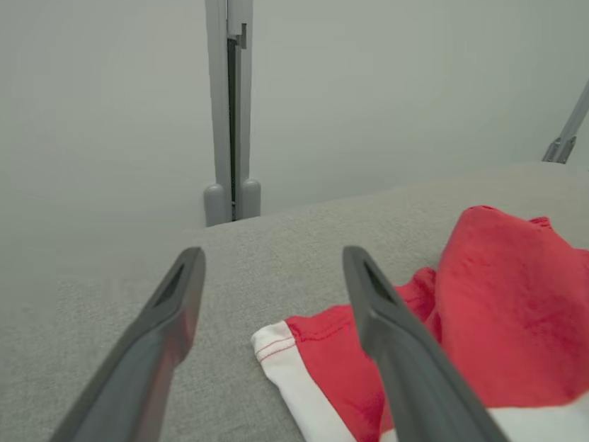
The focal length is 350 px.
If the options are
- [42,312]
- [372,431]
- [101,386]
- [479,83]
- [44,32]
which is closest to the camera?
[101,386]

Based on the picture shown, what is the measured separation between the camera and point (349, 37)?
608 mm

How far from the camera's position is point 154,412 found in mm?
67

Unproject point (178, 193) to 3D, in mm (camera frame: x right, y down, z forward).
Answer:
(-211, -50, 628)

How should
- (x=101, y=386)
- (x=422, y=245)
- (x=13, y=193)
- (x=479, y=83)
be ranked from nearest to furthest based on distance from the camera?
1. (x=101, y=386)
2. (x=422, y=245)
3. (x=13, y=193)
4. (x=479, y=83)

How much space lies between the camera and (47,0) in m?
0.405

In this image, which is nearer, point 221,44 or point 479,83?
point 221,44

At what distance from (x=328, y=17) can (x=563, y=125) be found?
889mm

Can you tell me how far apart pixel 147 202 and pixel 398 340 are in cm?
60.9

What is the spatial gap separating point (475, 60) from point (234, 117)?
543 millimetres

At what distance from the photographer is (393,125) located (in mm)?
761

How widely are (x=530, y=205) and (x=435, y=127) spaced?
1.381 feet

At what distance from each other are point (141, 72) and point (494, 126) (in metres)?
0.846

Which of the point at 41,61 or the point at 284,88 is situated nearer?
the point at 41,61

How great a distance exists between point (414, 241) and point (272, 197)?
1.393 feet

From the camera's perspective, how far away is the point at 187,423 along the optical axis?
6.96 inches

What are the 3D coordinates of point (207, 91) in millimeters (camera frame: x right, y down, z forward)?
(-138, -208, 555)

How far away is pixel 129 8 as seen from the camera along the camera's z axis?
1.474 feet

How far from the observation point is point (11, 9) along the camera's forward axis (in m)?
0.393

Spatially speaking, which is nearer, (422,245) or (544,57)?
(422,245)

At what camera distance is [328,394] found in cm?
19.2

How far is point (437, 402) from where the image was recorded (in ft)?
0.199

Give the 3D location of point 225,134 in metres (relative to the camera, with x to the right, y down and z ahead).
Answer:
(-0.121, -0.153, 0.613)
